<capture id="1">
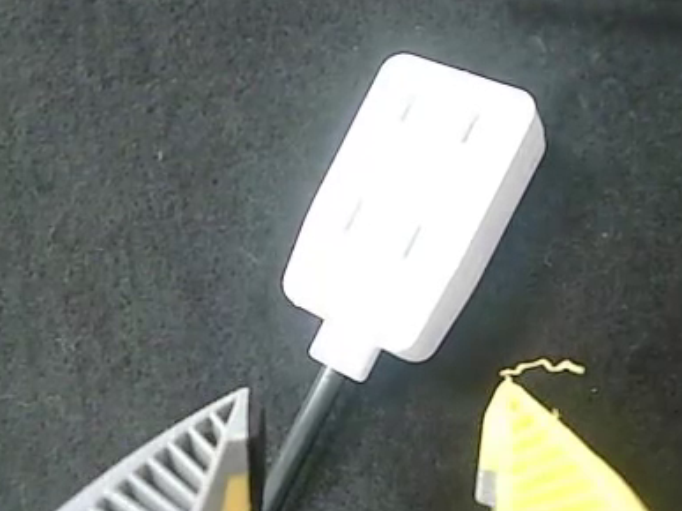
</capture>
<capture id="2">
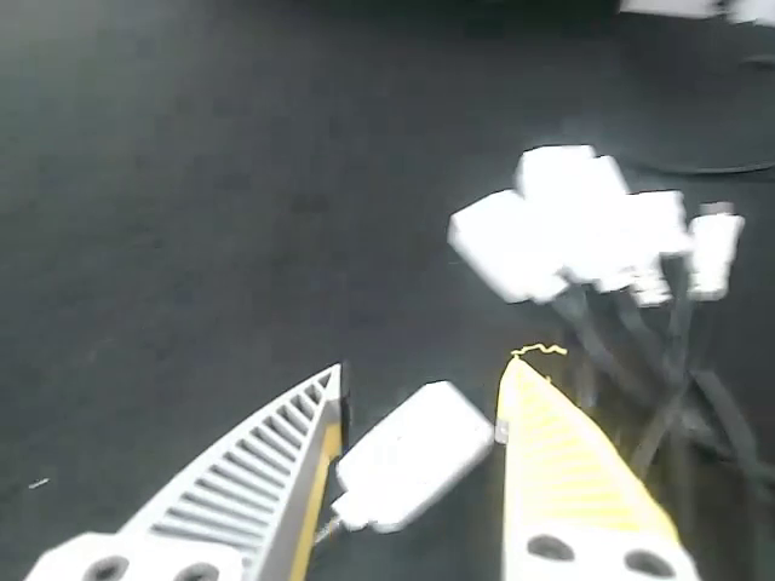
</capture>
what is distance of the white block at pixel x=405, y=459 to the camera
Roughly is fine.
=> 0.19 m
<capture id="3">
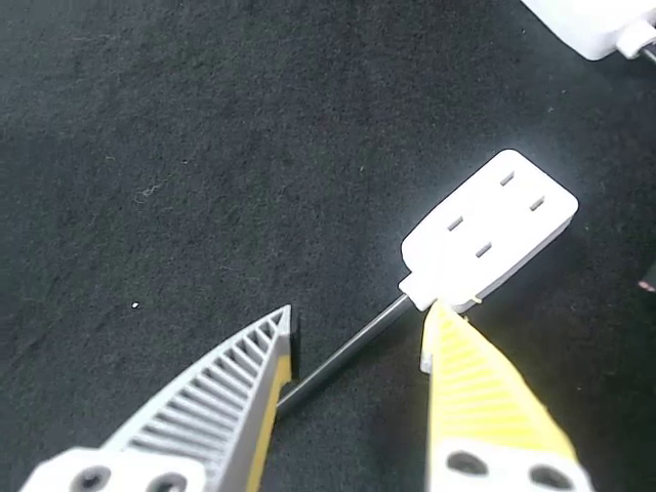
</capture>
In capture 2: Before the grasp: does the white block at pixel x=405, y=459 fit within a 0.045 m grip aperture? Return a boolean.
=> True
